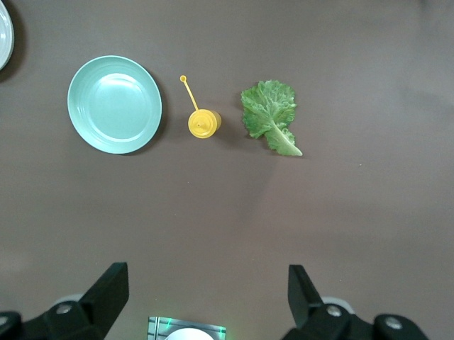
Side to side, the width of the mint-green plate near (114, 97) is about 197 mm.
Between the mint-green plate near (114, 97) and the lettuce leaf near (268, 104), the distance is 324 mm.
